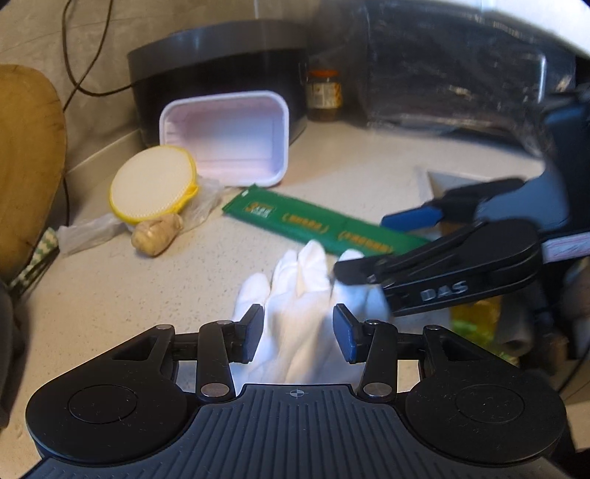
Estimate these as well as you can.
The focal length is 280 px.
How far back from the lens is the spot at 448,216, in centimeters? Close to 19.8 cm.
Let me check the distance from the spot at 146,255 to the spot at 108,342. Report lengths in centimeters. Just about 10.6 cm.
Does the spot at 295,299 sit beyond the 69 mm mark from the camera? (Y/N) Y.
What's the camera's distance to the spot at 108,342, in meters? Close to 0.175 m.
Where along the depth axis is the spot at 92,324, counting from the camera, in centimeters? About 18.8 cm.
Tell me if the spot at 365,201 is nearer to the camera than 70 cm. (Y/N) Y.
